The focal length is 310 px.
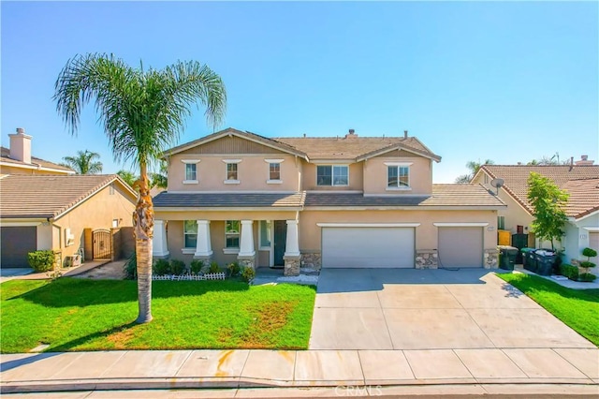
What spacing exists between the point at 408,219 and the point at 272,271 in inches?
276

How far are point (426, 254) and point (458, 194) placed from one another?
3.72 meters

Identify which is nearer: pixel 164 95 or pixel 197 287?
pixel 164 95

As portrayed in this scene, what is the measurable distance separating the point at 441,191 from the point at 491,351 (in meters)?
10.1

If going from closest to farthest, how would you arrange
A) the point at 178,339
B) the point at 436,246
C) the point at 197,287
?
the point at 178,339
the point at 197,287
the point at 436,246

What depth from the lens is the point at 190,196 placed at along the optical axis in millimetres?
15047

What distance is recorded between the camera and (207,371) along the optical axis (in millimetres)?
6543

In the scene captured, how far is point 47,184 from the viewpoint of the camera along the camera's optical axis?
18.3 meters

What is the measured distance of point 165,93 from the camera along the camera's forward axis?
28.9 ft

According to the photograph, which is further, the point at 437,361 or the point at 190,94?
the point at 190,94

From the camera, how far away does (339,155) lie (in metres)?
16.9

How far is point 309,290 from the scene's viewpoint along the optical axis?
11.5 meters

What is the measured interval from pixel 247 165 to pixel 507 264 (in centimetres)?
1339

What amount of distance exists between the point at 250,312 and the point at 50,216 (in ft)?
41.0

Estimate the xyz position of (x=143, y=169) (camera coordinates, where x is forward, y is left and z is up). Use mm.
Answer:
(8844, 4496, 878)

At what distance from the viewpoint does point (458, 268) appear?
14.8m

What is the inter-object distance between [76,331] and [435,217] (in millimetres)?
14523

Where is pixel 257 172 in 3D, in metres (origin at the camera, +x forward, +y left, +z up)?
(15.34, 2.08, 1.34)

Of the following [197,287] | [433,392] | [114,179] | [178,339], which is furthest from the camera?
[114,179]

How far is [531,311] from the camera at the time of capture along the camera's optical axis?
9.73 m

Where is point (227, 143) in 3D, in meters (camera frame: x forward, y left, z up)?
(15.37, 3.59, 2.79)

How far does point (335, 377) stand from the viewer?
21.0 feet

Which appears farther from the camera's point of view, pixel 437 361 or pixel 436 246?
pixel 436 246
